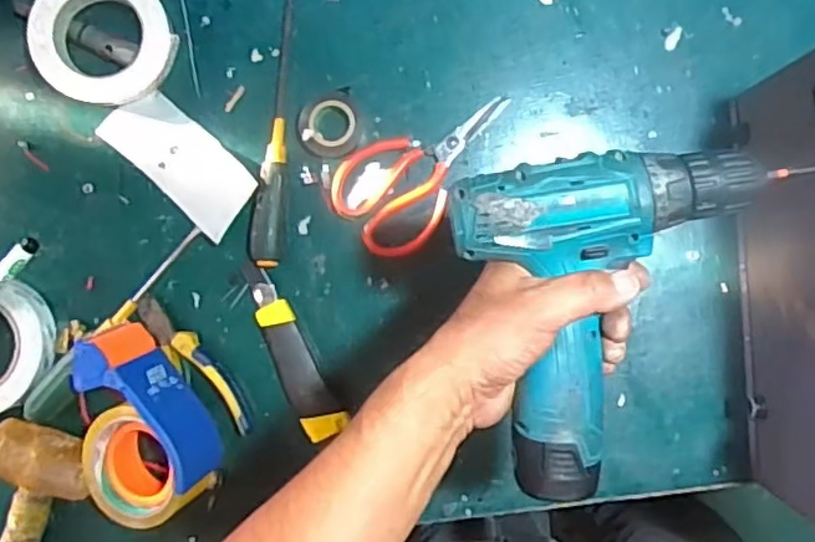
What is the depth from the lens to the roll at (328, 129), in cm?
64.8
